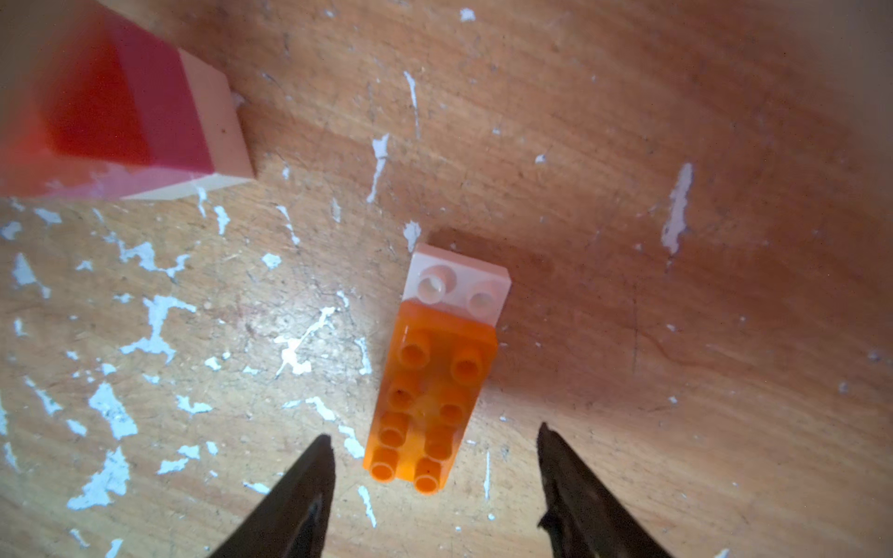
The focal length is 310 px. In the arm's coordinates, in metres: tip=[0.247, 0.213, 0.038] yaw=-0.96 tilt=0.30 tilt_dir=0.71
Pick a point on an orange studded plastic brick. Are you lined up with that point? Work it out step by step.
Orange studded plastic brick: at (442, 351)
Spot straight below the gripper: (439, 441)
Error right in the image: about 0.001 m
Error up in the image: about 0.029 m
Image right, in the arm's axes = (cos(yaw), sin(yaw)) = (cos(-0.96), sin(-0.96)) = (0.574, -0.819)
Image up, in the arm's axes = (-sin(yaw), cos(yaw)) = (0.819, 0.574)
Move = error right * image right + error up * image up = 0.001 * (0.574, -0.819) + 0.029 * (0.819, 0.574) = (0.024, 0.016) m
New position = tip + move = (0.247, 0.213) + (0.024, 0.016) = (0.271, 0.229) m
Length of the move = sqrt(0.024^2 + 0.016^2) = 0.029 m
Lined up (within 0.02 m)? 0.029 >= 0.02, so no
